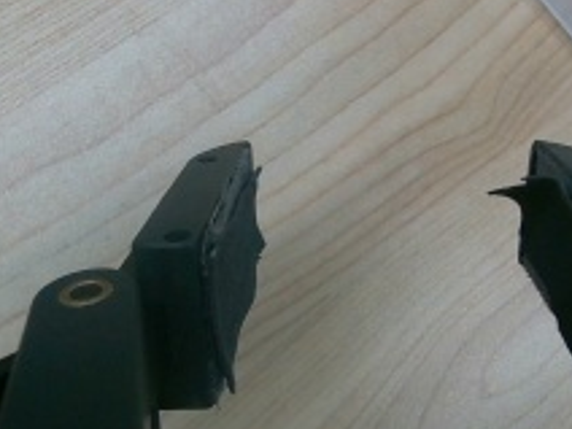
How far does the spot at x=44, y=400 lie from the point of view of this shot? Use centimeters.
6.0 cm.

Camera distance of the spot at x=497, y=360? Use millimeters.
148 mm.

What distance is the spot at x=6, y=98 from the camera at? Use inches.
6.2 in.

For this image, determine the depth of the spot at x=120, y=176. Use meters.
0.154 m.

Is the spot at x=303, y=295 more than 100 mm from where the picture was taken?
Yes.

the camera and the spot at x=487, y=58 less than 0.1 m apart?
No.

